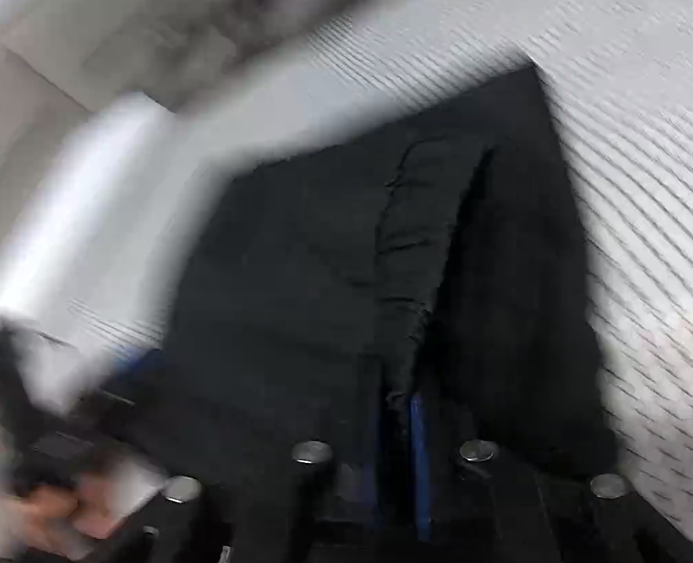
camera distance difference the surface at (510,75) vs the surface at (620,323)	131 mm
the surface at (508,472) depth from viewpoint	73 mm
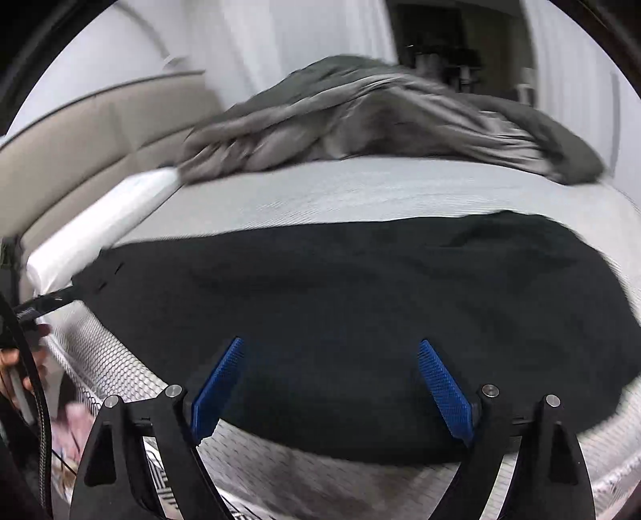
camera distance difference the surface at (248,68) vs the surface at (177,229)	896 mm
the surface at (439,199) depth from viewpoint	397 mm
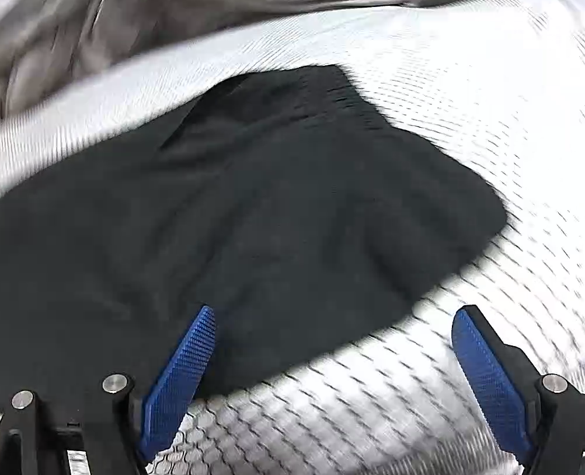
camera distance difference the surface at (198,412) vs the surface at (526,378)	59 mm
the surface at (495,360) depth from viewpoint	80 mm
